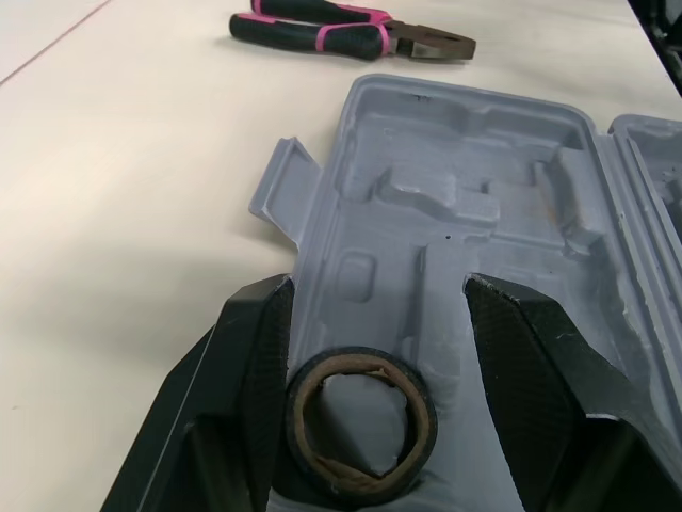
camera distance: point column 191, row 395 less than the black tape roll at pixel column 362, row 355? Yes
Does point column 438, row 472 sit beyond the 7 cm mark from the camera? Yes
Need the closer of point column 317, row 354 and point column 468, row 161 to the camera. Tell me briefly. That would be point column 317, row 354.
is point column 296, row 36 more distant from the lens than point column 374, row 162 Yes
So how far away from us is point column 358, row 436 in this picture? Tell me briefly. Somewhere near 11.3 cm.
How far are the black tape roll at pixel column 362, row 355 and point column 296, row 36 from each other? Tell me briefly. 20.8 cm
